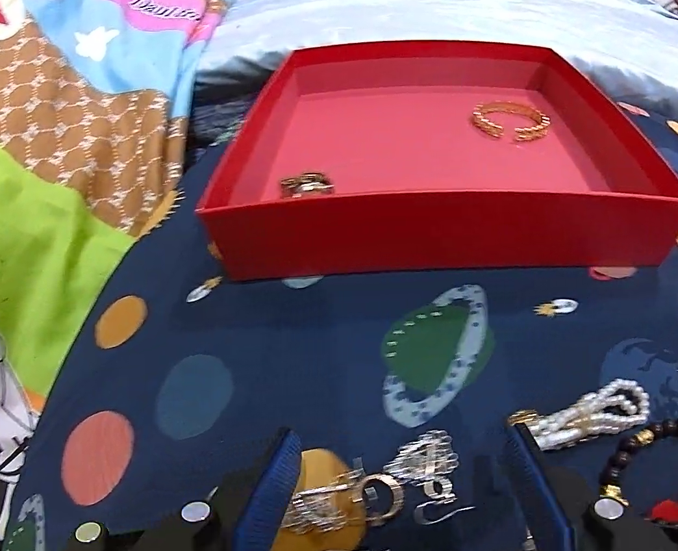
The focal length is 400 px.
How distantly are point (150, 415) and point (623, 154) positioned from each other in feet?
0.995

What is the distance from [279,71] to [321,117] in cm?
5.4

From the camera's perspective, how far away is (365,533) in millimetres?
118

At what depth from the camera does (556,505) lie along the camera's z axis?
65mm

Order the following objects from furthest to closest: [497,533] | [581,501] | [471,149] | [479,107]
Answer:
[479,107], [471,149], [497,533], [581,501]

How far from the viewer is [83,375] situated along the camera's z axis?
181 mm

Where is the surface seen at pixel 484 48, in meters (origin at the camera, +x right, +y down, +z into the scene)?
(0.121, -0.211, 0.303)

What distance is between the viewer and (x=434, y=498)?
122 mm

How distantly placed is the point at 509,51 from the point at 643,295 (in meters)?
0.257

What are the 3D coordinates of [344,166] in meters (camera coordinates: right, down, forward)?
(0.002, -0.073, 0.260)

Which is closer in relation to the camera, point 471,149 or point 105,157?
point 471,149

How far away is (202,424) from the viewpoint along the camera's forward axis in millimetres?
154

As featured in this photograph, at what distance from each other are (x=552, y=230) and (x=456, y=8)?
1.470ft

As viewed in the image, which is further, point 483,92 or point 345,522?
point 483,92

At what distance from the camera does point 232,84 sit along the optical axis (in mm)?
399

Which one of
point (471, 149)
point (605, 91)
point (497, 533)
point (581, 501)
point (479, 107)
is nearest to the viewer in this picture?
point (581, 501)

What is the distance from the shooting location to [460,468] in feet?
0.417

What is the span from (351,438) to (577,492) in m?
0.090

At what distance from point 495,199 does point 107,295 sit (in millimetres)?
221

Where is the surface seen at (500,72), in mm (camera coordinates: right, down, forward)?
(140, -194, 316)

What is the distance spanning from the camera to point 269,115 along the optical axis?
0.268 metres

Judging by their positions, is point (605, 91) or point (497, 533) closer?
point (497, 533)

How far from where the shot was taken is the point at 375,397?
0.496 feet
